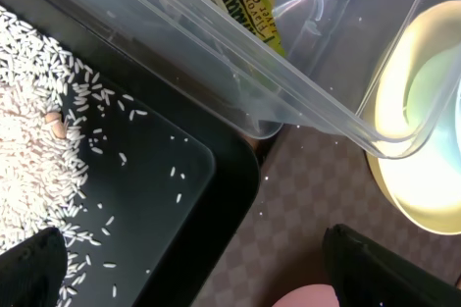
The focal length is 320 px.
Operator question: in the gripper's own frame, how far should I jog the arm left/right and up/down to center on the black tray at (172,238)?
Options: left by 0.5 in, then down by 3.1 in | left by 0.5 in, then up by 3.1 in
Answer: left by 0.5 in, then down by 3.1 in
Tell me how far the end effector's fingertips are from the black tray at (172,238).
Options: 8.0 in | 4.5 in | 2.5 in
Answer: 4.5 in
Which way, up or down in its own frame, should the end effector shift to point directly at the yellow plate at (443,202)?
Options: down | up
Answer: down
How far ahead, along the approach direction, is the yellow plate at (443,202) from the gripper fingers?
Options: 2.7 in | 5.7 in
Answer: 5.7 in
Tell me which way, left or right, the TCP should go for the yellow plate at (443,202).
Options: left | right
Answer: right
